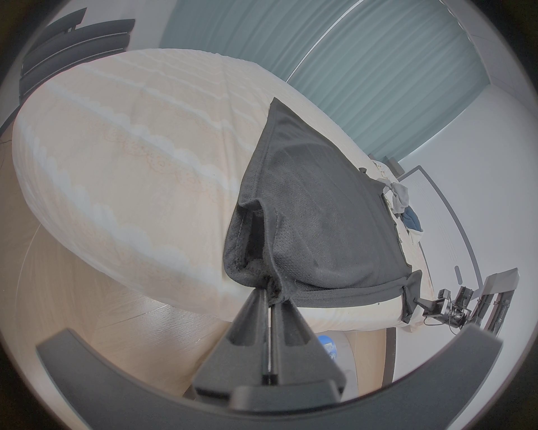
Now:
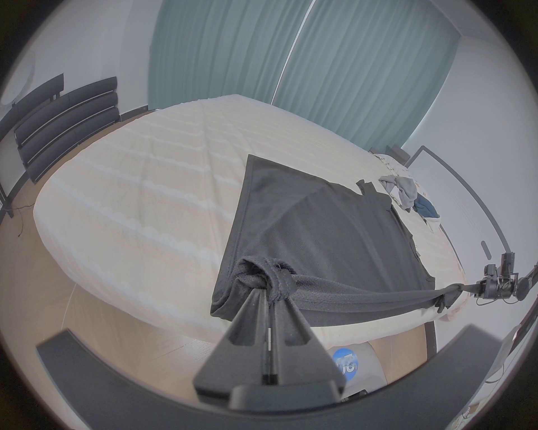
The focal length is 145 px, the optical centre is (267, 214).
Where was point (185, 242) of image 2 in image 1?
[185, 151]
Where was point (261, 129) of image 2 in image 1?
[278, 94]
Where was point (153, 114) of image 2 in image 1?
[169, 49]
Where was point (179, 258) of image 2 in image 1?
[172, 166]
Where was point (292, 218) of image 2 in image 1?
[312, 171]
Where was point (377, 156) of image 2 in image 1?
[374, 162]
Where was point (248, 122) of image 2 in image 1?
[265, 84]
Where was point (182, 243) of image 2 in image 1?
[180, 151]
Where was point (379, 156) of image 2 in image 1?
[376, 162]
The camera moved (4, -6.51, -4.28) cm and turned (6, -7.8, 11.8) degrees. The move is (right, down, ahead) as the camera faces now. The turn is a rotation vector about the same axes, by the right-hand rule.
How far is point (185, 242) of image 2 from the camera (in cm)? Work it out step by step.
Same point in image 1: (185, 151)
Lens distortion: too large to triangulate
Depth by eye ~ 16.8 cm
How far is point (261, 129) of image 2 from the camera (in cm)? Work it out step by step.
Same point in image 1: (278, 94)
Lens distortion: too large to triangulate
Depth by eye ~ 52.1 cm
